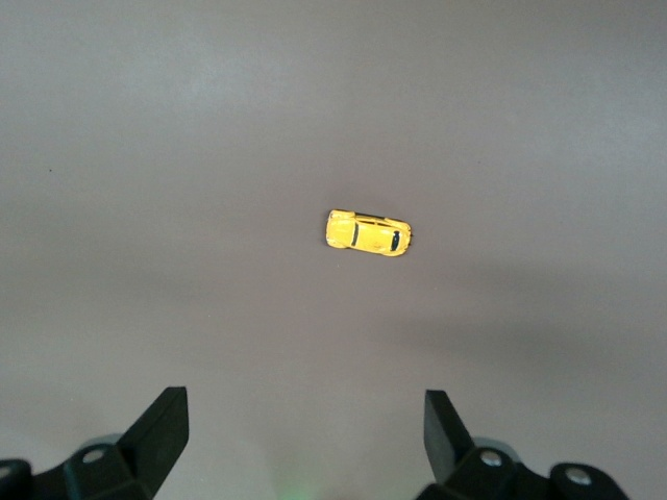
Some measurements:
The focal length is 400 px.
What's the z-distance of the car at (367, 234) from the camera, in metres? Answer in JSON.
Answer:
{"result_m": 0.494}
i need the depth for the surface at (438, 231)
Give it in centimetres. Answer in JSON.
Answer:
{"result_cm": 51.9}
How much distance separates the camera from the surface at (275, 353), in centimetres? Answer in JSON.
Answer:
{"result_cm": 57.6}
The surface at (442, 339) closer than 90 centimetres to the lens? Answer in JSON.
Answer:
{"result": true}
